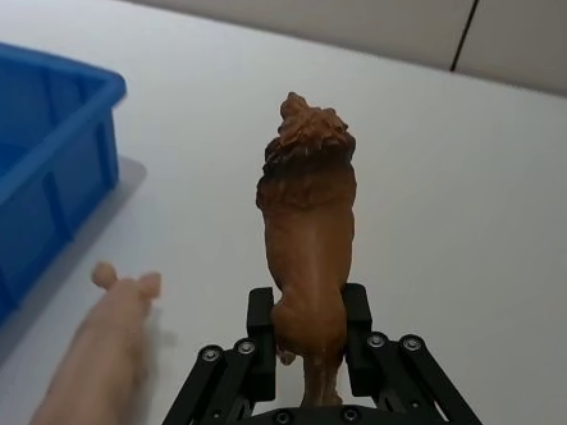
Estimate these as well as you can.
Along its longest axis, the reddish-brown doll seen at 309,231 measures 8 centimetres.
The reddish-brown doll seen at 309,231 is roughly 3 centimetres across.
Of the pair the reddish-brown doll seen at 309,231 and the blue box seen at 3,199, the one farther out is the blue box.
